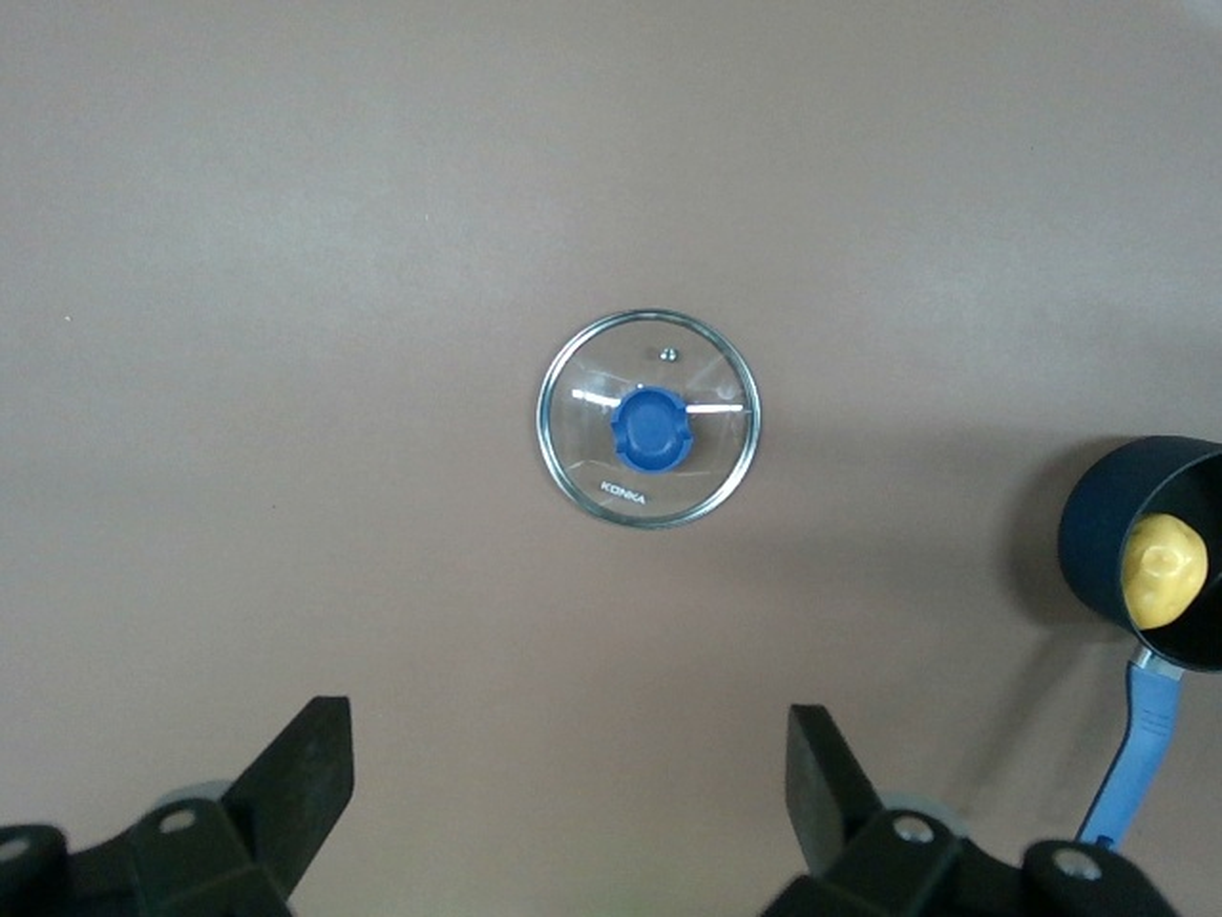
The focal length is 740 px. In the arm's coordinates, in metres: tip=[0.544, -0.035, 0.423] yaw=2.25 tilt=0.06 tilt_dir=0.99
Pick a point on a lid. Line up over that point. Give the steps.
Lid: pixel (646, 400)
Spot straight below the gripper: (595, 470)
Gap right in the picture ≈ 0.038 m
Gap up in the picture ≈ 0.057 m
Picture right, in the arm's axes = (cos(yaw), sin(yaw)) = (cos(2.25), sin(2.25)) = (-0.628, 0.778)
Picture up, in the arm's axes = (-sin(yaw), cos(yaw)) = (-0.778, -0.628)
Move = gap right * picture right + gap up * picture up = 0.038 * (-0.628, 0.778) + 0.057 * (-0.778, -0.628) = (-0.068, -0.006) m
New position = tip + move = (0.544, -0.035) + (-0.068, -0.006) = (0.476, -0.041) m
Length of the move = sqrt((-0.068)^2 + (-0.006)^2) = 0.068 m
Lined up before the move (within 0.02 m)? 0.068 >= 0.02, so no
